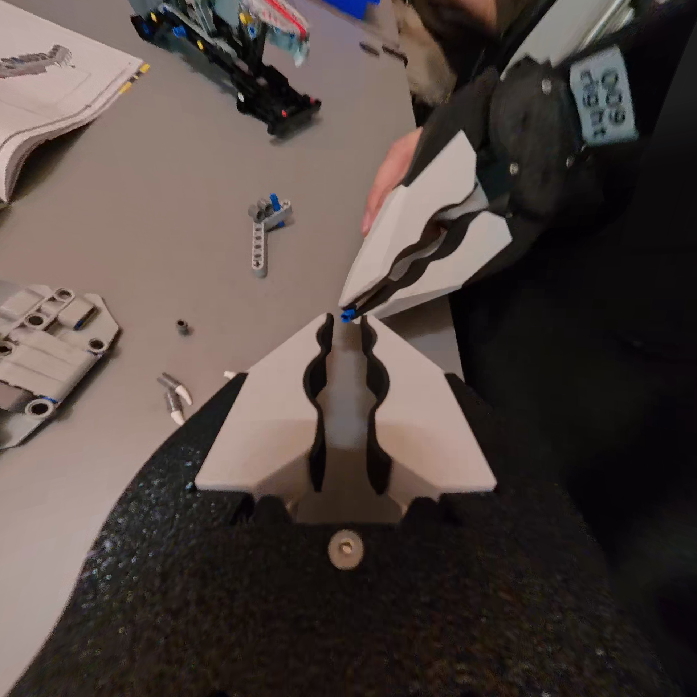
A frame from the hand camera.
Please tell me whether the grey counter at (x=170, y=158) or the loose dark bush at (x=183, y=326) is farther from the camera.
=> the grey counter
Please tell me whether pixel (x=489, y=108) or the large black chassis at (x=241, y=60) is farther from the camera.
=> the large black chassis at (x=241, y=60)
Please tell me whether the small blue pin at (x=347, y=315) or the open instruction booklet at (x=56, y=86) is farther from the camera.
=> the open instruction booklet
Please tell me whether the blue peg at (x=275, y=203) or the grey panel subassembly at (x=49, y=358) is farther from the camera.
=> the blue peg
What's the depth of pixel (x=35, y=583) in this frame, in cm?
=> 10.1 centimetres
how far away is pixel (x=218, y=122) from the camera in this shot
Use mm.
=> 250 millimetres
